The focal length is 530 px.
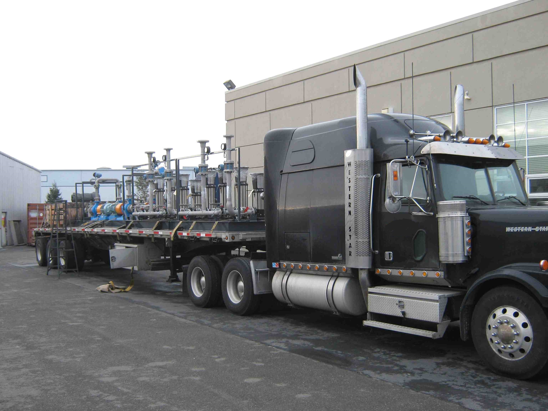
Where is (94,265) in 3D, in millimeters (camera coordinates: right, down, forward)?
(-6774, 2246, 19922)

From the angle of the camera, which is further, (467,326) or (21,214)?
(21,214)

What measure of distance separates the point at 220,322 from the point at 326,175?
10.2 feet

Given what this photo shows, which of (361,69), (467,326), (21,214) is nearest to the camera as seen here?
(467,326)

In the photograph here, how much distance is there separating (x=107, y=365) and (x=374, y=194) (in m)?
3.94

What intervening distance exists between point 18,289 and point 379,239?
1021 cm

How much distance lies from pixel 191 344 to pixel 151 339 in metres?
0.74

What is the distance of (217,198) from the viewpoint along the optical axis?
34.6ft

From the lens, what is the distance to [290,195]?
27.3 ft

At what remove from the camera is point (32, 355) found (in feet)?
22.2

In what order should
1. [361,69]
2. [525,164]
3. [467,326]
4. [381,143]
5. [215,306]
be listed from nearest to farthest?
[467,326]
[381,143]
[215,306]
[525,164]
[361,69]

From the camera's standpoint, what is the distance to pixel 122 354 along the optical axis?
6.75 metres

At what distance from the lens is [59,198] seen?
5141cm

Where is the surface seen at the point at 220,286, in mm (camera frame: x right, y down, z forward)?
(-1024, 1535, 10062)

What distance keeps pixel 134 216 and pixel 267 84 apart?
9775mm

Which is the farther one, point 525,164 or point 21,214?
point 21,214

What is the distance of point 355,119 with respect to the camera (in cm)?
738

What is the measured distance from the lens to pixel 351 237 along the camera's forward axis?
709 centimetres

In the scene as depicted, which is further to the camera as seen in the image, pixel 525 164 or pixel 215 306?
pixel 525 164

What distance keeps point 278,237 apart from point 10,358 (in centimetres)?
412

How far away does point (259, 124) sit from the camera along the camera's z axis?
21.5m

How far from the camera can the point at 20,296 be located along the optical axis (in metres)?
12.0

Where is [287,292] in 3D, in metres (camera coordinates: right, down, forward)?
(0.20, 1.36, 8.25)
